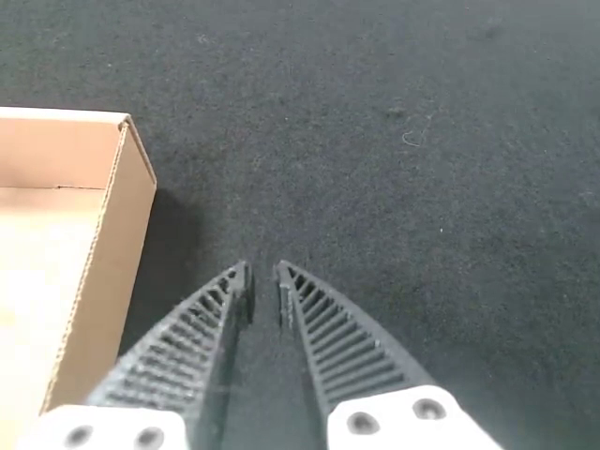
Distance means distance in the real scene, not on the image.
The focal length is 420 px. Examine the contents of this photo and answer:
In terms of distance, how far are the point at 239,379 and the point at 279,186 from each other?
96 mm

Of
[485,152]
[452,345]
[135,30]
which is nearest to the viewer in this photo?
[452,345]

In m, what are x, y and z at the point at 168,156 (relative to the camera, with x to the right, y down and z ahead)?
(-0.069, -0.034, 0.230)

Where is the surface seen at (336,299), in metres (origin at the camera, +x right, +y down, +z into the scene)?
(0.011, 0.021, 0.110)

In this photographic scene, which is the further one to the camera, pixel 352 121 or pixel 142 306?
pixel 352 121

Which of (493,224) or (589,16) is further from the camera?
(589,16)

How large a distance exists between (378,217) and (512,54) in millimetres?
155

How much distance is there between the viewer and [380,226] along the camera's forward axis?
209 millimetres

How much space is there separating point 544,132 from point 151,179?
0.21 m

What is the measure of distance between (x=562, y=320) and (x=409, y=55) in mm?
177

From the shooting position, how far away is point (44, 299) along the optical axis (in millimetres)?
188

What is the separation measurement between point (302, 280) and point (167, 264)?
97mm

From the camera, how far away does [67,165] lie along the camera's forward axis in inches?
7.86

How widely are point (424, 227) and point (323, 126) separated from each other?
0.08m

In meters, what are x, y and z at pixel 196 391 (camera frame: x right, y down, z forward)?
(-0.020, 0.035, 0.086)

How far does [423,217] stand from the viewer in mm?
211

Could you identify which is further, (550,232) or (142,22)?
(142,22)

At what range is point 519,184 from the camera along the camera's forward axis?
0.726 feet

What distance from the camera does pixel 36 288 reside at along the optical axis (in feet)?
0.62

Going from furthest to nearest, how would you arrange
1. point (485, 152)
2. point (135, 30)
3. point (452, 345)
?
point (135, 30), point (485, 152), point (452, 345)

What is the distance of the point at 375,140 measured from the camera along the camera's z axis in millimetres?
237

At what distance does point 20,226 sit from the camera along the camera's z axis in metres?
0.21

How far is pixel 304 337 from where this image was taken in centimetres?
10.1
